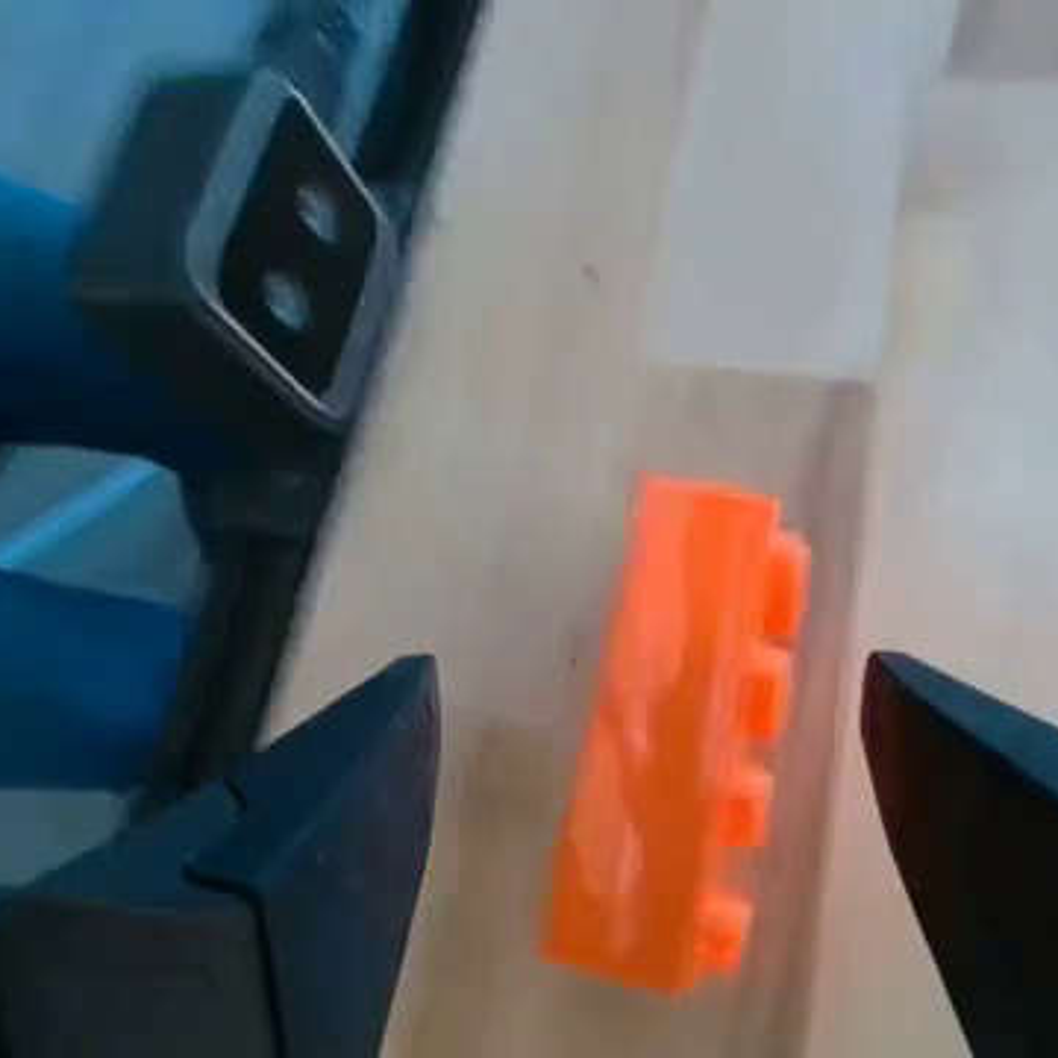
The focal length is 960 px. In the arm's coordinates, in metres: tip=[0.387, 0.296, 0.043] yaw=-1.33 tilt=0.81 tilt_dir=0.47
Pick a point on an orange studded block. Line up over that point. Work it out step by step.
Orange studded block: at (677, 733)
Where the gripper would land: (676, 722)
Offset right in the picture ≈ 0.000 m
Offset up in the picture ≈ -0.001 m
Picture right, in the arm's axes = (cos(yaw), sin(yaw)) = (cos(-1.33), sin(-1.33)) = (0.238, -0.971)
Picture up, in the arm's axes = (-sin(yaw), cos(yaw)) = (0.971, 0.238)
Move = offset right × picture right + offset up × picture up = 0.000 × (0.238, -0.971) + (-0.001) × (0.971, 0.238) = (-0.001, 0.000) m
Target = tip + move = (0.387, 0.296) + (-0.001, 0.000) = (0.386, 0.296) m
Distance to move = √((-0.001)² + 0.000²) = 0.001 m
Lined up to begin with (within 0.02 m)? 0.001 < 0.02, so yes
